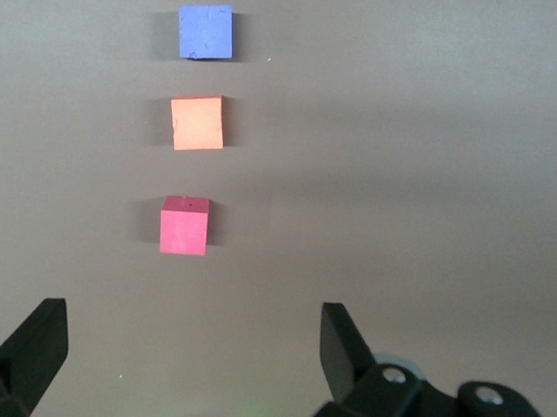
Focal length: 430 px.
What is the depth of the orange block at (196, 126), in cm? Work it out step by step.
Real size ≈ 6.2 cm
Edges: (196, 97), (197, 148)
Size in the image = √((197 - 196)² + (148 - 97)²) = 51 px
Depth = focal length · real size / size in the image = 430 · 6.2 / 51 = 52.3 cm
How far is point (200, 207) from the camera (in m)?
0.57
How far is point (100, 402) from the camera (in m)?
0.68
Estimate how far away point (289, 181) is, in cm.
60.0
